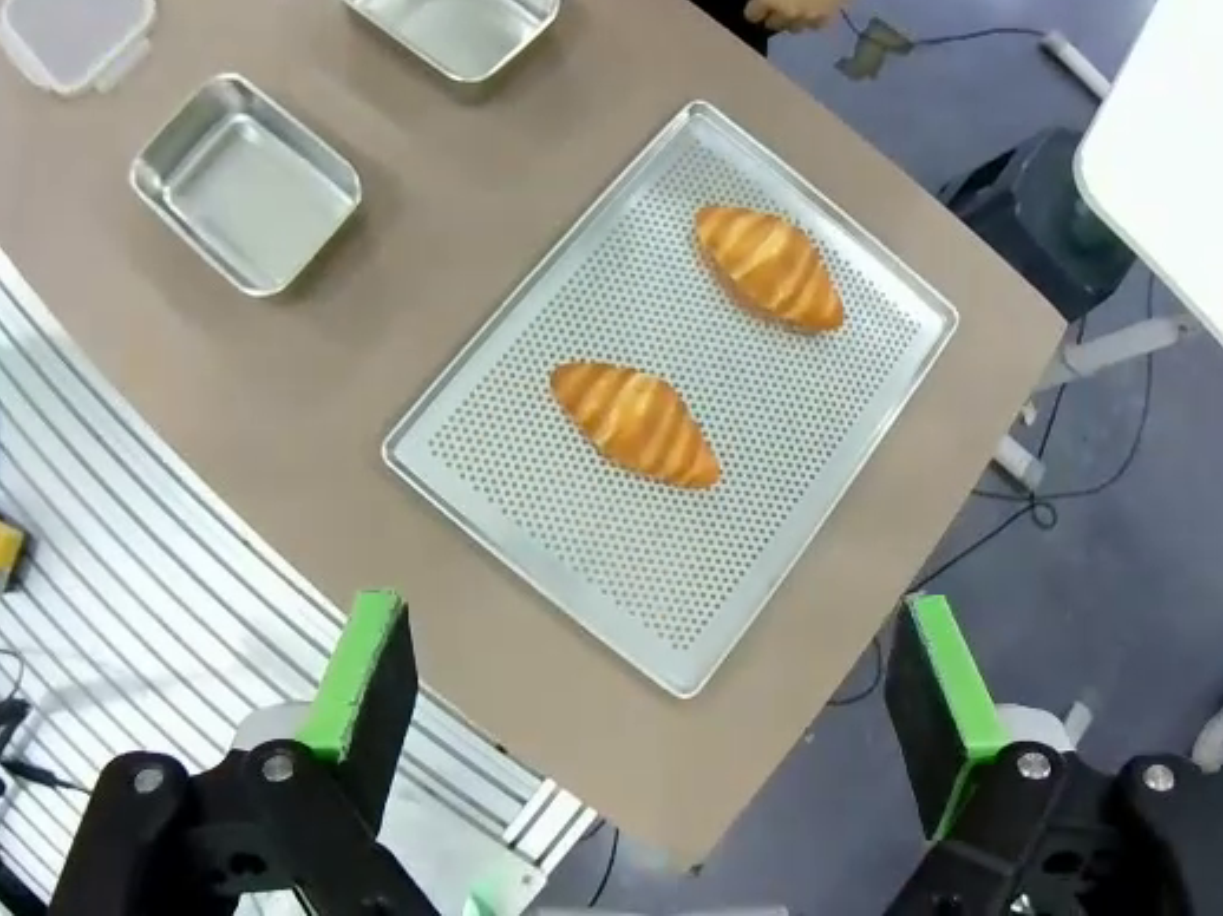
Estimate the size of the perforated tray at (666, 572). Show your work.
Actual size ≈ 40.4 cm
Edges: (530, 579), (836, 211)
Size in the image = sqrt((836 - 530)^2 + (579 - 211)^2) = 479 px
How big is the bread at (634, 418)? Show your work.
Actual size ≈ 13.4 cm
Edges: (577, 361), (702, 486)
Size in the image = sqrt((702 - 577)^2 + (486 - 361)^2) = 177 px
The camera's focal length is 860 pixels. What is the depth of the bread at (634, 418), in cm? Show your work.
Distance = focal length * actual size / size in the image = 860 * 13.4 / 177 = 65.1 cm
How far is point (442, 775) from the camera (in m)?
0.715
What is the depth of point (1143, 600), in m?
1.676
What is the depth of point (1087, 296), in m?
1.340
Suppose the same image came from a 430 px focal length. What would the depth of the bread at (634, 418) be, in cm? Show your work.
Distance = focal length * actual size / size in the image = 430 * 13.4 / 177 = 32.6 cm
